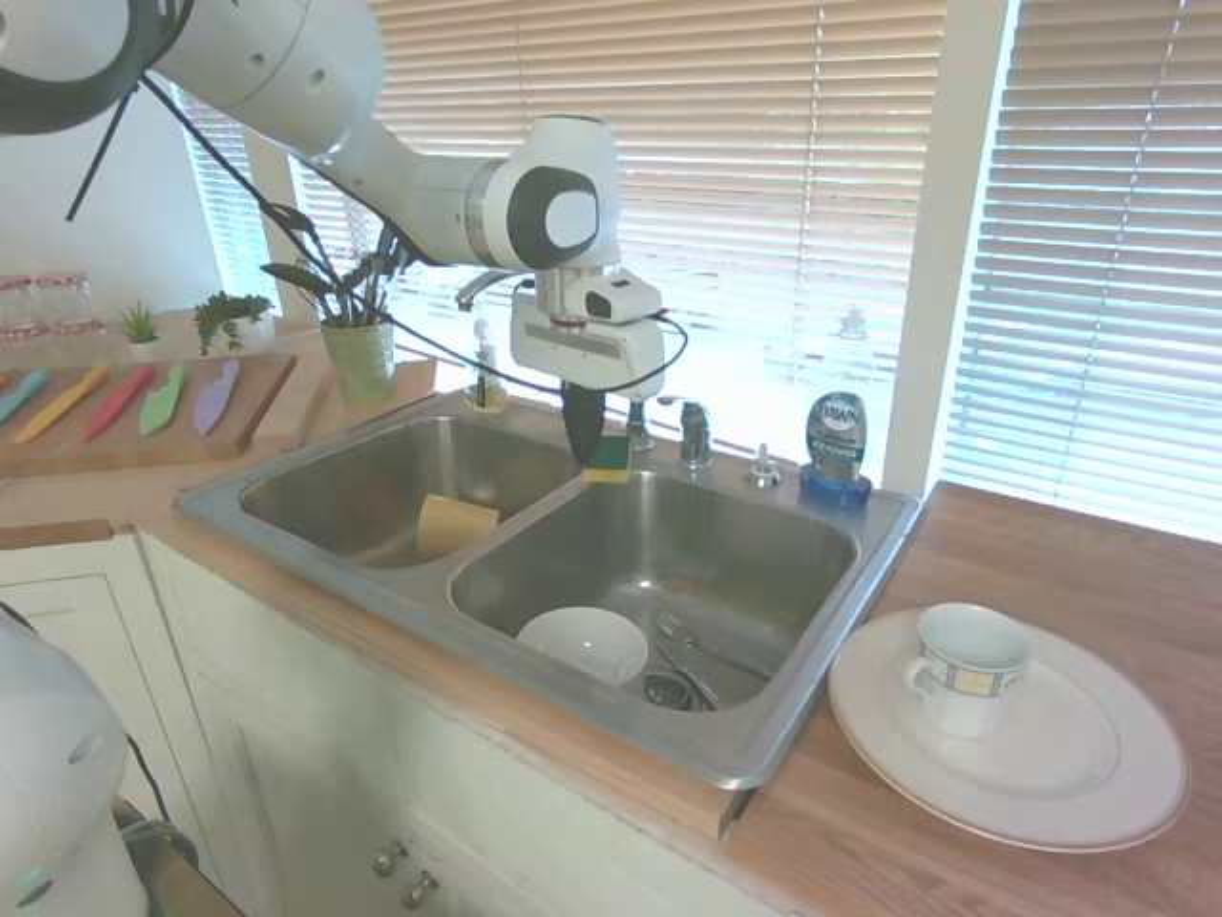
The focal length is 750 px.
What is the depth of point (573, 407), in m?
0.811
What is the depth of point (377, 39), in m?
0.454
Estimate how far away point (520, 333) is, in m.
0.825
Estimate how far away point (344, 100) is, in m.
0.448
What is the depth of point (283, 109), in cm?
43.6
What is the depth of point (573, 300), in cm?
71.6
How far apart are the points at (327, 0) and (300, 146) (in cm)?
9.1
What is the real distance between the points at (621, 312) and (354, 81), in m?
0.308
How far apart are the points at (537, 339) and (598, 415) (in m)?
0.105
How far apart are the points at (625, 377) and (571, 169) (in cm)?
19.5
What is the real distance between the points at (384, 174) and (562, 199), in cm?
14.8
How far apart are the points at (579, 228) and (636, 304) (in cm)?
9.2
